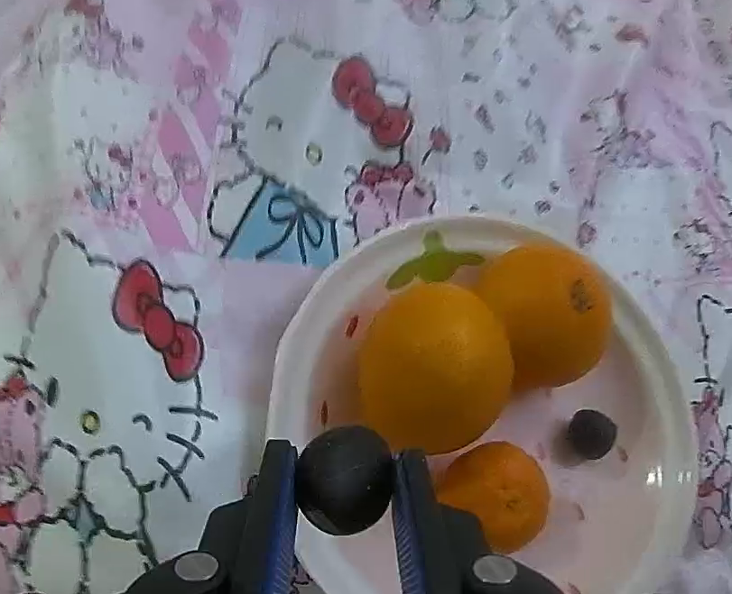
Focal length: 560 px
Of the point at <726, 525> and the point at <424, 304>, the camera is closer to the point at <424, 304>.
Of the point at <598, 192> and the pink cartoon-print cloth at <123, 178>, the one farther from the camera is the point at <598, 192>.
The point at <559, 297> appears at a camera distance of 0.208 m.
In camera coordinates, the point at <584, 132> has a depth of 0.301 m.
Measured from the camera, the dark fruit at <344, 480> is 0.109 m away.
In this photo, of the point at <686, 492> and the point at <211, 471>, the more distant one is the point at <686, 492>.
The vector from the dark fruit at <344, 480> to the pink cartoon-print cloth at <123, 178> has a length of 0.166 m.
